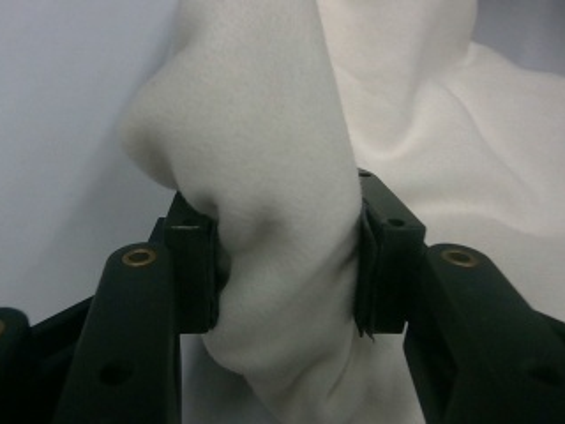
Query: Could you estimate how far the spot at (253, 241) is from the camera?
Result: Roughly 8.4 centimetres.
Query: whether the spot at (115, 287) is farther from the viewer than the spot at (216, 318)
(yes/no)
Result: no
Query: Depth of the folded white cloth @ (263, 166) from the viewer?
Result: It's 7.7 centimetres away.
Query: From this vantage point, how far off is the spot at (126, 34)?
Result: It's roughly 13.4 centimetres from the lens.
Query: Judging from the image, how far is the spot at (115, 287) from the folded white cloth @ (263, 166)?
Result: Estimated: 3.6 centimetres.
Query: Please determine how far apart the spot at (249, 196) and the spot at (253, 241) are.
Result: I get 1.1 centimetres.
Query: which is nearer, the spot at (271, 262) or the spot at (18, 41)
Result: The spot at (271, 262), I think.
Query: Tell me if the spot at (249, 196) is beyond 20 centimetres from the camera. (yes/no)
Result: no
